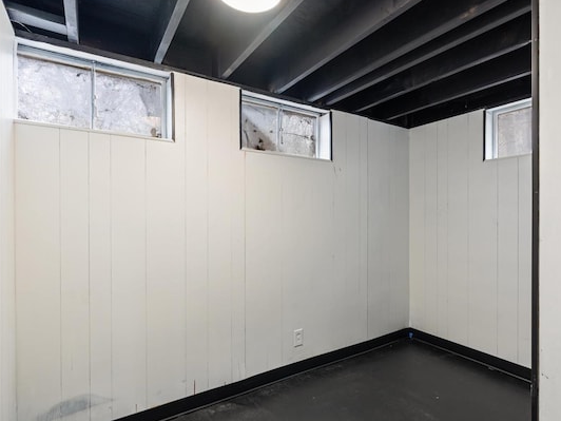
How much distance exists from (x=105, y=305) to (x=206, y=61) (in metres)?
1.78

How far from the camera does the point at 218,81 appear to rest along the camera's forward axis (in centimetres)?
230

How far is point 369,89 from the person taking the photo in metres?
2.78

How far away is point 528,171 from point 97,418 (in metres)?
3.47

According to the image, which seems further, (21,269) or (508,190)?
(508,190)

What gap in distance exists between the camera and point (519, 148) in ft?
8.69

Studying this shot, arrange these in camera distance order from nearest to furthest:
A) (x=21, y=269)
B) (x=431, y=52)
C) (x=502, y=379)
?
(x=21, y=269) < (x=431, y=52) < (x=502, y=379)

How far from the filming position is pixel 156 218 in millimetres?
2056

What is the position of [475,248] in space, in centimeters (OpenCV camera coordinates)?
(179, 35, 285)

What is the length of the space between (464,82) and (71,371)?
3.38m

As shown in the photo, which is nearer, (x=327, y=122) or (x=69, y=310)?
(x=69, y=310)

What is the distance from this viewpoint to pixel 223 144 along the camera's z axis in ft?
7.54

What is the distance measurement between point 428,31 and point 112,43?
193cm

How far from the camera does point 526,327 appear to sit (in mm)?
2461

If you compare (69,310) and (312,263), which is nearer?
(69,310)

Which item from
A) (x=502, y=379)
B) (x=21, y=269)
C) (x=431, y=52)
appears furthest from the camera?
(x=502, y=379)

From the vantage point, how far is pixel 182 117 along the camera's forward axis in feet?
7.04

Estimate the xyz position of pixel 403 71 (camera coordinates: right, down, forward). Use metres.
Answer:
(0.96, -1.08, 2.45)

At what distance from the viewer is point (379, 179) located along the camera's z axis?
125 inches

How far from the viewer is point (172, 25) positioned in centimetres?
175

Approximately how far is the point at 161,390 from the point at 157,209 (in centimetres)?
117

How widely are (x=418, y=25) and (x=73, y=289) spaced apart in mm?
2504

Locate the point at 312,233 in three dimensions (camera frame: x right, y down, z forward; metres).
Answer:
(0.28, 0.20, 2.73)
